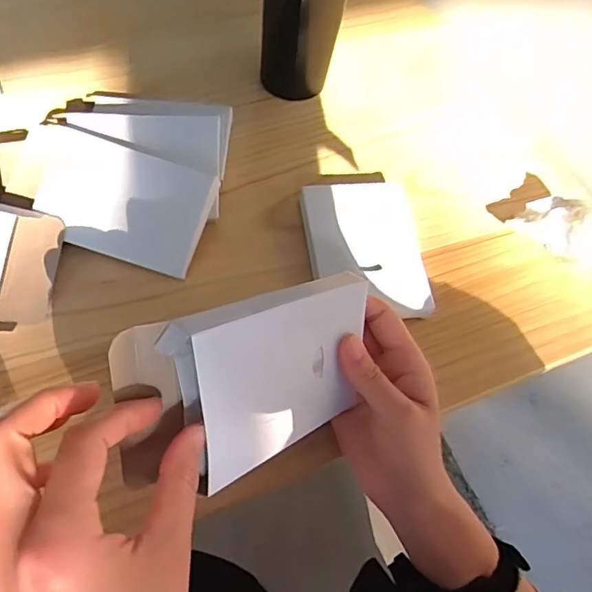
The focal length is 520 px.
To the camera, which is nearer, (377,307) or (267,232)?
(377,307)

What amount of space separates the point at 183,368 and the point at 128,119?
272 mm

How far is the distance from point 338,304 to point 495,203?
0.270 metres

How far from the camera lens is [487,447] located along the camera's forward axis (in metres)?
0.824

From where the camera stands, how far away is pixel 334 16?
0.479 m

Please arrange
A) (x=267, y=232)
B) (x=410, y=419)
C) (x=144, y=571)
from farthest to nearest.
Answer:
1. (x=267, y=232)
2. (x=410, y=419)
3. (x=144, y=571)

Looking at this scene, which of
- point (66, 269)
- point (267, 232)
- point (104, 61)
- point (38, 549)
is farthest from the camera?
point (104, 61)

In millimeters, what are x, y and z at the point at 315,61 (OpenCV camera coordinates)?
(19, -227, 511)

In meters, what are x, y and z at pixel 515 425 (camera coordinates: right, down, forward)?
(0.303, 0.180, 0.745)

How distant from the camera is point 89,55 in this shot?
522 mm

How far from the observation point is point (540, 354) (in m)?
0.424

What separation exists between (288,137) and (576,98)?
0.276m

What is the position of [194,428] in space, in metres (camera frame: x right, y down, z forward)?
(-0.046, 0.060, 0.235)

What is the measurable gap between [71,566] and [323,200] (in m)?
0.341

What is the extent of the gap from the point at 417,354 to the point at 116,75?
1.346ft

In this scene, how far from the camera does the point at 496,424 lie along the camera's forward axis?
30.85 inches

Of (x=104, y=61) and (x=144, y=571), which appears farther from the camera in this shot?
(x=104, y=61)

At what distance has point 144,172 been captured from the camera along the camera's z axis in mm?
400

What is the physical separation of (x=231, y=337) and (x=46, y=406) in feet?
0.275

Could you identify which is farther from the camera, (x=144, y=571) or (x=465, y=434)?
(x=465, y=434)

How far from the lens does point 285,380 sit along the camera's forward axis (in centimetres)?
28.2

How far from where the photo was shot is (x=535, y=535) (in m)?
0.763

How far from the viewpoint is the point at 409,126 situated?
530mm
